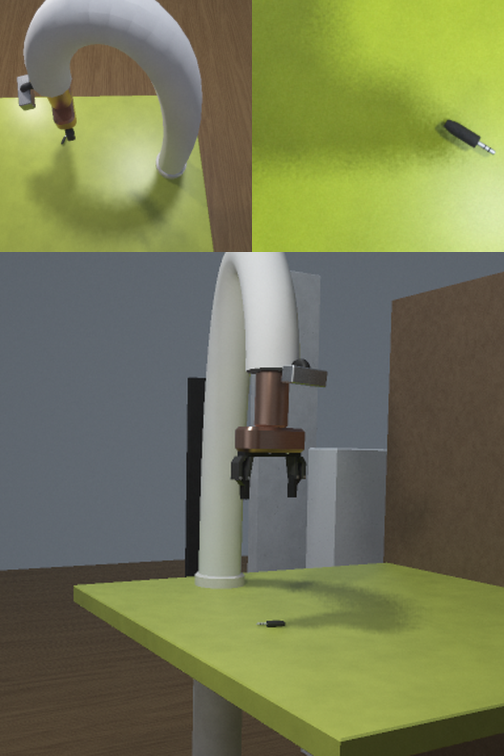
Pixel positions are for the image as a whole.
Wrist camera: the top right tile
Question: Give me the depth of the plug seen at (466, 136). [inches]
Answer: about 12.4 in

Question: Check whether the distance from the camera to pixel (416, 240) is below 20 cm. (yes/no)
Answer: no

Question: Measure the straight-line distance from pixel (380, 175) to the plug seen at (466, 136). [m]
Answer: about 0.064 m

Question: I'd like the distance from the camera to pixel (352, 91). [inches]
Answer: about 13.0 in

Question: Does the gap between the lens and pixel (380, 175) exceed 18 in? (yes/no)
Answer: no

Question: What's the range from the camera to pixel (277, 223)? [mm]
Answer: about 333 mm

